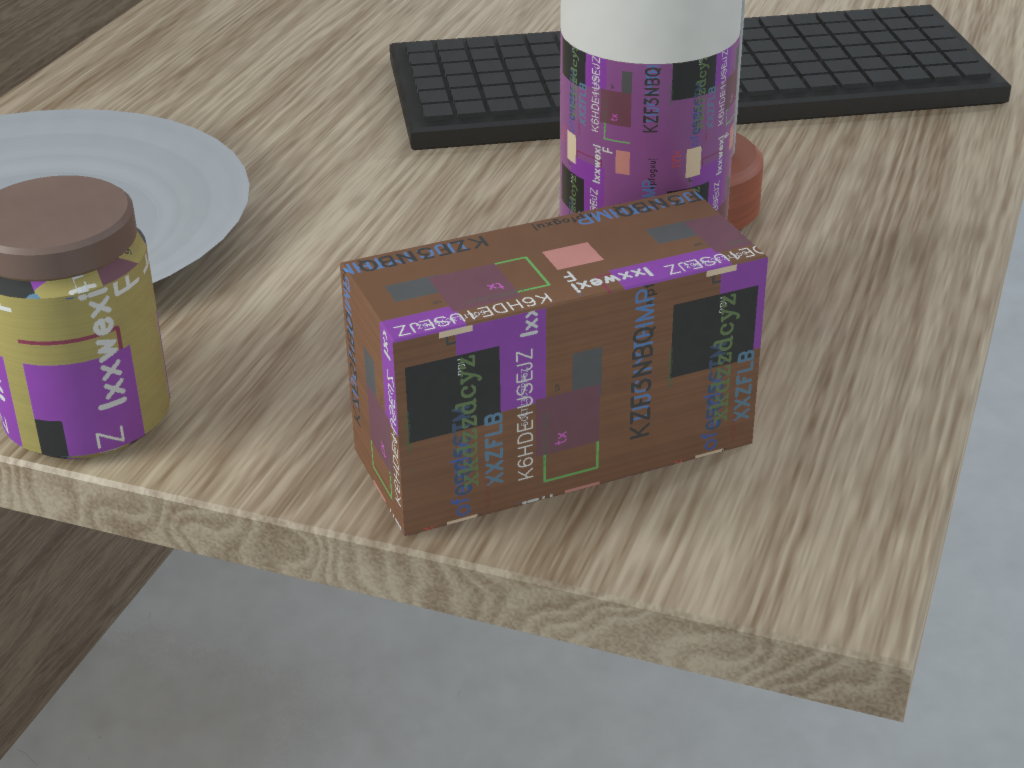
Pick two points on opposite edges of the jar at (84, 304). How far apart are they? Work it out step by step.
True span: about 11.8 cm
Edge pixels: (84, 176), (84, 457)
Span in pixels = 457 - 176 = 281 px
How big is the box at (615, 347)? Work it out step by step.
True span: about 17.1 cm
Edge pixels: (351, 403), (762, 317)
Span in pixels = sqrt((762 - 351)^2 + (403 - 317)^2) = 420 px
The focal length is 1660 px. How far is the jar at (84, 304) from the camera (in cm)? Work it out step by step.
Depth = focal length * true span / span in pixels = 1660 * 11.8 / 281 = 69.7 cm
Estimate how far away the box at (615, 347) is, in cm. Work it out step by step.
Depth = focal length * true span / span in pixels = 1660 * 17.1 / 420 = 67.6 cm
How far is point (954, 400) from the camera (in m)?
0.734
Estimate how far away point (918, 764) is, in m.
1.432
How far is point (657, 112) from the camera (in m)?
0.683
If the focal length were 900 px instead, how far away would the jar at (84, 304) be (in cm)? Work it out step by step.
Depth = focal length * true span / span in pixels = 900 * 11.8 / 281 = 37.8 cm
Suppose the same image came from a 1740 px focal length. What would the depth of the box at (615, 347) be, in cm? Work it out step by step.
Depth = focal length * true span / span in pixels = 1740 * 17.1 / 420 = 70.8 cm
